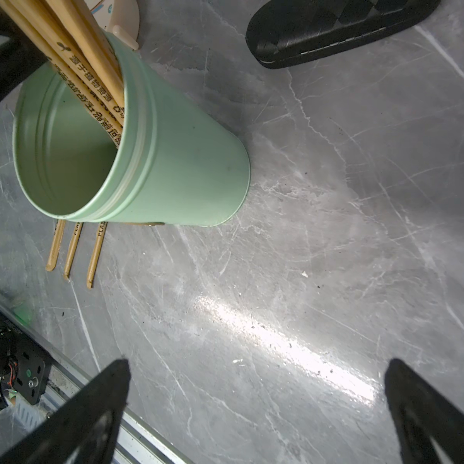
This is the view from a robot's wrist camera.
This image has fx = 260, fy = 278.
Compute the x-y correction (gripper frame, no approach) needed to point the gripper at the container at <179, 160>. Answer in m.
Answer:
0.045 m to the left and 0.048 m up
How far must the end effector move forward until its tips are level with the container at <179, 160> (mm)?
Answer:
104 mm
